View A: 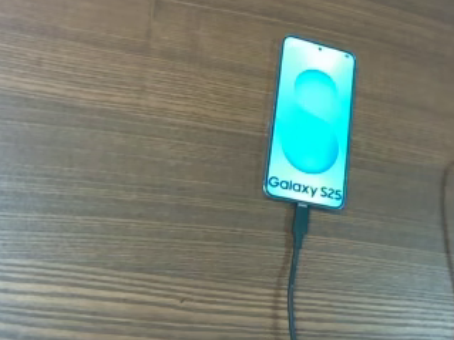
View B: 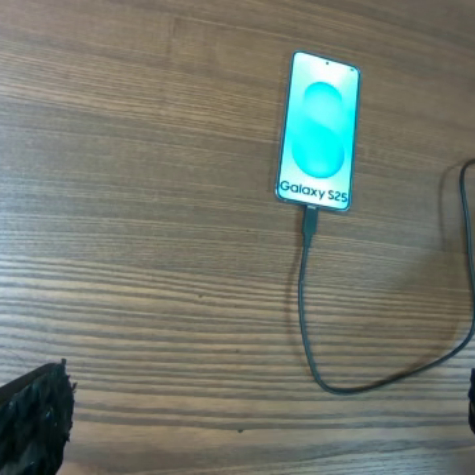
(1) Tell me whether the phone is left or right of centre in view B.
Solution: Right.
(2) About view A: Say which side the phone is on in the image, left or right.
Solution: Right.
